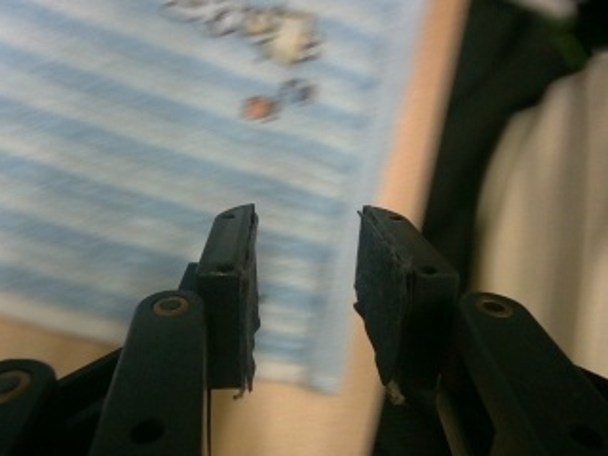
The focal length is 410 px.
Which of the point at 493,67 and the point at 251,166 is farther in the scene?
the point at 493,67

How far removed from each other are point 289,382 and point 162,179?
94mm

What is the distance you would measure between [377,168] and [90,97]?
4.66 inches

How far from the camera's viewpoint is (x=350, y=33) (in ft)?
0.595

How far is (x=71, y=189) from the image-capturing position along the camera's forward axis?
5.73 inches

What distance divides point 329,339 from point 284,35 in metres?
0.128

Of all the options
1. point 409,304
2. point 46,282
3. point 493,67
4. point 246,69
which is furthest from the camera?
point 493,67

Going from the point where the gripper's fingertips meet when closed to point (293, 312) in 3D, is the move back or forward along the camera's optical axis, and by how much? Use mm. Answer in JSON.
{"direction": "forward", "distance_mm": 50}

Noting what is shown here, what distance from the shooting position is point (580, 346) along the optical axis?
19.4 centimetres

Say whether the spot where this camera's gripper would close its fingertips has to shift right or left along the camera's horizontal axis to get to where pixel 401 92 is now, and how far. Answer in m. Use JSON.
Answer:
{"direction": "right", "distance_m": 0.043}

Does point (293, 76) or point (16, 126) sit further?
point (293, 76)

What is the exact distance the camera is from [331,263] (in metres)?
0.170

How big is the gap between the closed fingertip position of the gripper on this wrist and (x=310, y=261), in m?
0.054

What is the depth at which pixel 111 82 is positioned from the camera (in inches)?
6.02

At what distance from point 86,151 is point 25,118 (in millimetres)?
25

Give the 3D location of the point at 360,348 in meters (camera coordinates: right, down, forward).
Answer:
(0.022, 0.049, 0.171)

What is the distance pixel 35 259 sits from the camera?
14.0cm

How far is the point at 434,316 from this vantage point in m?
0.079

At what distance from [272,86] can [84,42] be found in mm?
75

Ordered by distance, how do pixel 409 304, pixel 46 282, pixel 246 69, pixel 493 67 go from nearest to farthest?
pixel 409 304 → pixel 46 282 → pixel 246 69 → pixel 493 67

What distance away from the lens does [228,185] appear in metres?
0.161

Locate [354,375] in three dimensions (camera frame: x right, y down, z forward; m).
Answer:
(0.020, 0.060, 0.169)

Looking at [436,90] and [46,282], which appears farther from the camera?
[436,90]

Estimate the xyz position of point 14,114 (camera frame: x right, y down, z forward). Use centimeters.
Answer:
(-10.7, -4.2, 14.3)

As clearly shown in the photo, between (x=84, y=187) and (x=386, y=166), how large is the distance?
0.400 ft

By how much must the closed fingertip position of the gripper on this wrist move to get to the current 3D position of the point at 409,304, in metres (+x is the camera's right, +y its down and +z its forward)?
(0.019, 0.007, -0.036)

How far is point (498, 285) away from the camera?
214mm
